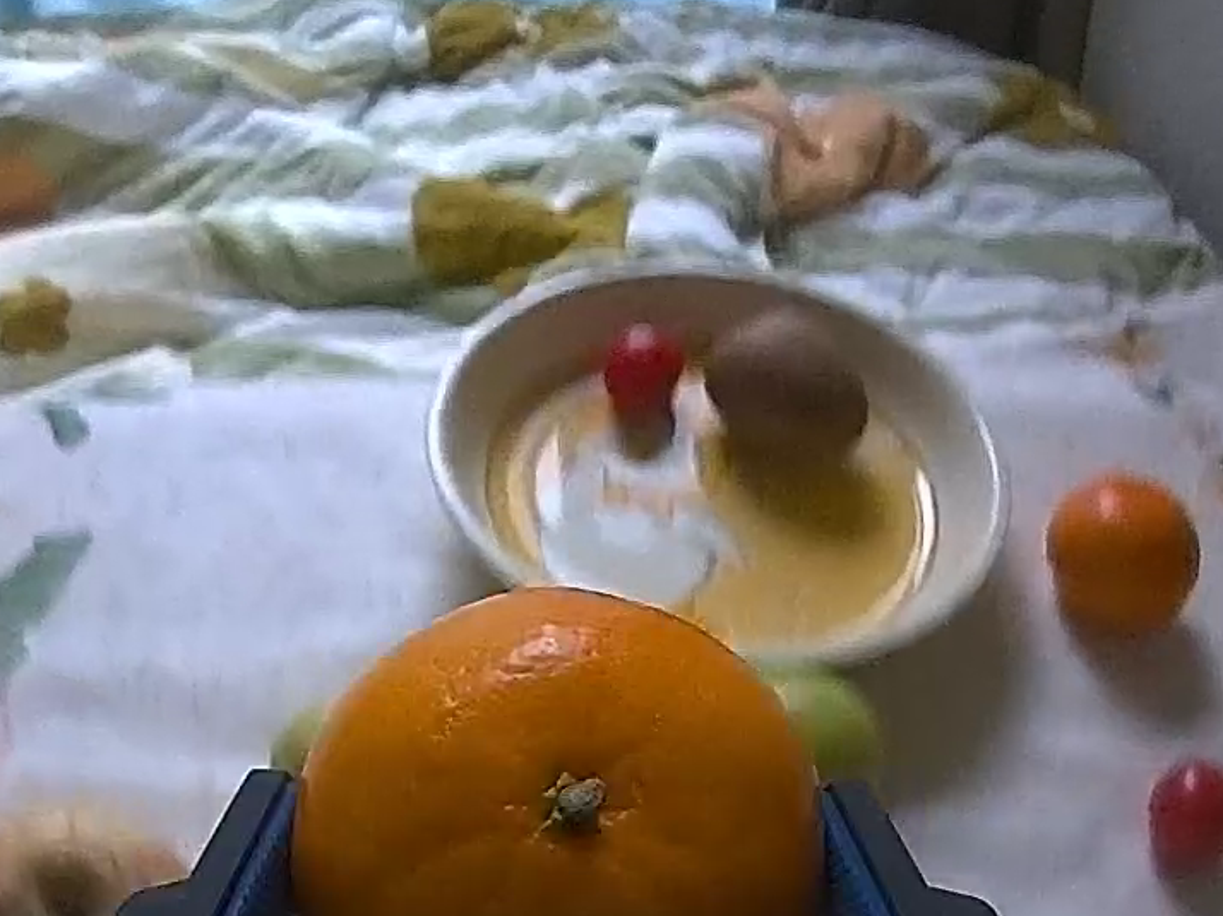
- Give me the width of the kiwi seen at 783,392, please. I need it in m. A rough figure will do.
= 0.05
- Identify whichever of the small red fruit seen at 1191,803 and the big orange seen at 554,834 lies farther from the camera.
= small red fruit
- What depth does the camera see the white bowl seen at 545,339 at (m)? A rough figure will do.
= 0.40
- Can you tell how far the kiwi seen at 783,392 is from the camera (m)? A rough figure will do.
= 0.36
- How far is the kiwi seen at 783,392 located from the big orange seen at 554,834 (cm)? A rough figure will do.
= 29
